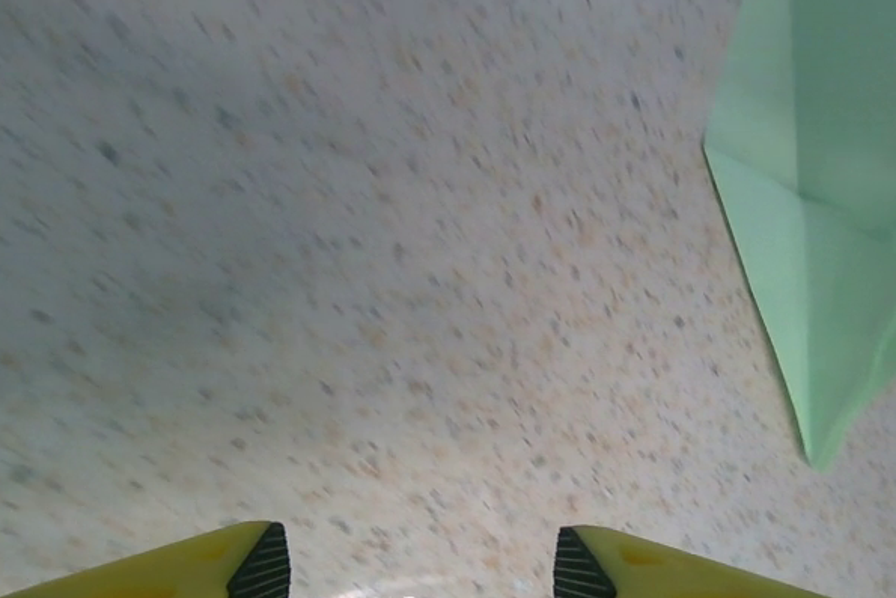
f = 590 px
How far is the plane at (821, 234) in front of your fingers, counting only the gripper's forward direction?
about 6.1 in
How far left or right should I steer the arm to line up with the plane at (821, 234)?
right: 6.1 in
